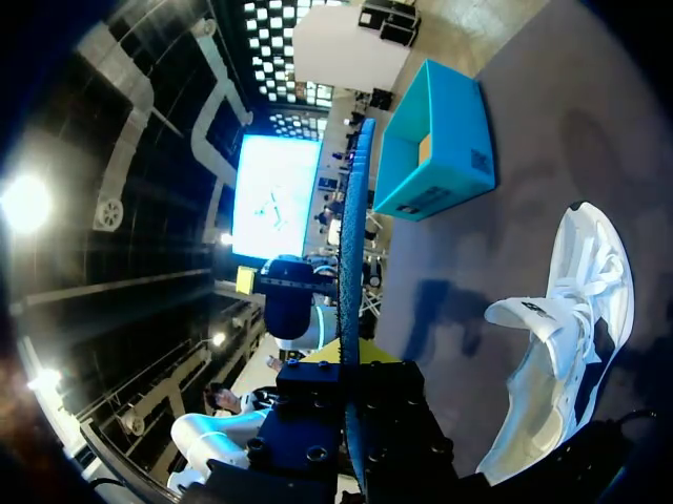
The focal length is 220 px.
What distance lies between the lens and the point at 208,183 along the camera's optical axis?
4.230 meters

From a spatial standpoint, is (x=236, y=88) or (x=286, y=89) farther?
(x=286, y=89)

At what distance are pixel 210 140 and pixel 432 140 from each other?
5528 millimetres

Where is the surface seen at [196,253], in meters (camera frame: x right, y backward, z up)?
(-3.650, -4.292, 0.110)

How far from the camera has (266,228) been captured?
1716 mm

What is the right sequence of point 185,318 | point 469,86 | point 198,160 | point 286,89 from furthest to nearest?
point 286,89 > point 185,318 > point 198,160 > point 469,86

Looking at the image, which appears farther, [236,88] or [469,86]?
[236,88]

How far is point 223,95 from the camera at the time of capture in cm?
359.6

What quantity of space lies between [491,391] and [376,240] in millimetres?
3824

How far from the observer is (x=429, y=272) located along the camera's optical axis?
21.40 inches

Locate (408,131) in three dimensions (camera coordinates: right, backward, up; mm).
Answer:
(189, -627, 417)

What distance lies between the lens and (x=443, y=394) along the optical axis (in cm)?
36.2

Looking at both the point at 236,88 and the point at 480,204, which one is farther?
the point at 236,88

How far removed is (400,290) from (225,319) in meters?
6.428

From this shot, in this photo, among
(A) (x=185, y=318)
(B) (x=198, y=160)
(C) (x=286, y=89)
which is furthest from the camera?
(C) (x=286, y=89)

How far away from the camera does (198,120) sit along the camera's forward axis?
3.221m

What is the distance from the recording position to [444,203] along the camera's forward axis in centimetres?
46.1

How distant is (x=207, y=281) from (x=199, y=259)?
68.3 cm

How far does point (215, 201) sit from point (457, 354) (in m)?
5.770

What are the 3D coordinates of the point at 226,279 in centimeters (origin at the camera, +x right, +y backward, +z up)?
(-352.2, -554.2, -61.1)

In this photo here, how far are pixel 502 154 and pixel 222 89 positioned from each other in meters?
6.047

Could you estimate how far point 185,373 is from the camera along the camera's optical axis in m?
3.811

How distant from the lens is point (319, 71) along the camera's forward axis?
387.9cm
